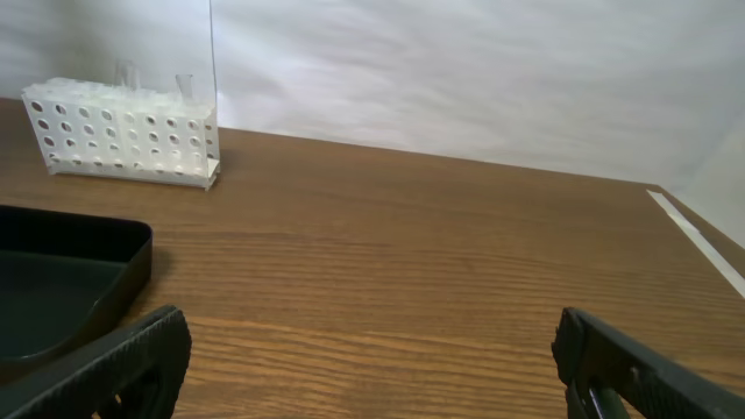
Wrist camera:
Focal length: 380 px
Which is closer to the gripper's fingertips, the rack near [123, 135] or the tray near [64, 279]? Tell me briefly.
My pick is the tray.

